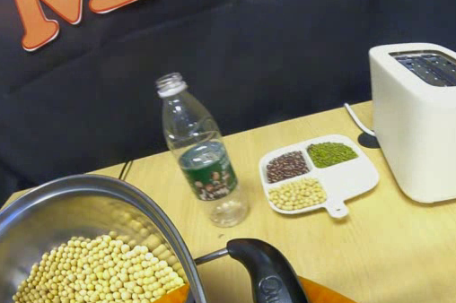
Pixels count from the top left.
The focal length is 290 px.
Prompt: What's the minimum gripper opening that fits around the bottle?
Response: Roughly 0.055 metres.

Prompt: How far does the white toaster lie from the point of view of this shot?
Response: About 0.206 metres from the camera.

